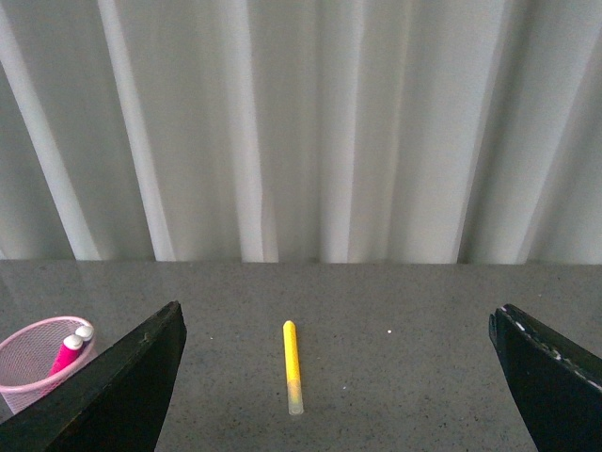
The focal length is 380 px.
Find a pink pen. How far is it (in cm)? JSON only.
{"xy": [70, 348], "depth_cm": 33.4}
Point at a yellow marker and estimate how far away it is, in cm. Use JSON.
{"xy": [293, 376], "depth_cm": 43.4}
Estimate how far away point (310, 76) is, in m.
0.549
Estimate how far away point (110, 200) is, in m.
0.649
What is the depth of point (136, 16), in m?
0.471
